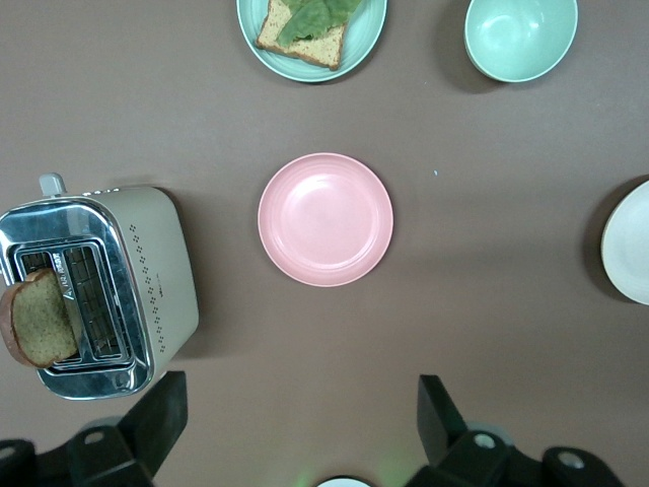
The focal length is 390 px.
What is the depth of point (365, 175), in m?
0.571
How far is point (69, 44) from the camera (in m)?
0.559
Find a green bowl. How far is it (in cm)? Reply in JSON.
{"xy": [519, 35], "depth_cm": 51.6}
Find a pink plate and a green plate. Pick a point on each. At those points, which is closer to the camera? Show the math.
Pink plate: pixel (325, 219), depth ≈ 59.7 cm
Green plate: pixel (357, 46), depth ≈ 53.1 cm
Depths: 53.1 < 59.7
Closer to the camera: green plate
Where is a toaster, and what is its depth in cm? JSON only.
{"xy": [102, 289], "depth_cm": 47.3}
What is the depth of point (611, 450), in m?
0.653
